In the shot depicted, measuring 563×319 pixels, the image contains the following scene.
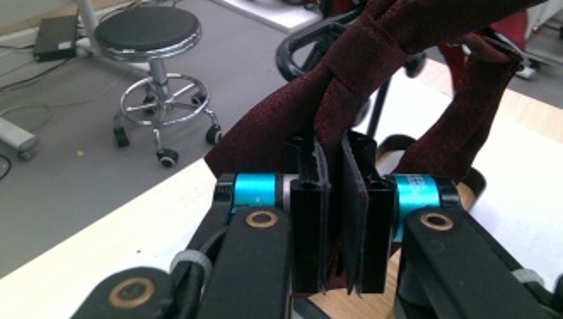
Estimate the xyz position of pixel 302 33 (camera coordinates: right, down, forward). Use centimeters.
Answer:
(1.0, -6.0, 17.3)

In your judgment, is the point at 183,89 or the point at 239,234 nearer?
the point at 239,234

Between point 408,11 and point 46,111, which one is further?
point 46,111

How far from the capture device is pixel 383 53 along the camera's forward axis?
0.09 metres

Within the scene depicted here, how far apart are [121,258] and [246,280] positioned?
11.99 inches

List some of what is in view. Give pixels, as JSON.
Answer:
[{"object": "tie", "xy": [408, 34]}]

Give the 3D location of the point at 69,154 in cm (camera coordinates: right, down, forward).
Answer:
(-74.3, -1.9, 131.3)

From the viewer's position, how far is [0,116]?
136.1cm

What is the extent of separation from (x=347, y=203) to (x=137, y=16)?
126.8 cm

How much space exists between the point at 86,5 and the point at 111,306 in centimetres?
185.6

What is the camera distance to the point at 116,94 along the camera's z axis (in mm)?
1574

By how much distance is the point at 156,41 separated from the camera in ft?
3.44

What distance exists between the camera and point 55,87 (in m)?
1.62

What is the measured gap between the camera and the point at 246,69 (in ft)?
5.69

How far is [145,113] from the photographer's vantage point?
1400 mm

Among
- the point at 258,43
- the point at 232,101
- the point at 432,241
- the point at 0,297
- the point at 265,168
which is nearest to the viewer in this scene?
the point at 432,241

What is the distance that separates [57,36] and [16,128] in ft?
2.56

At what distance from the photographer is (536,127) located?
0.47 m
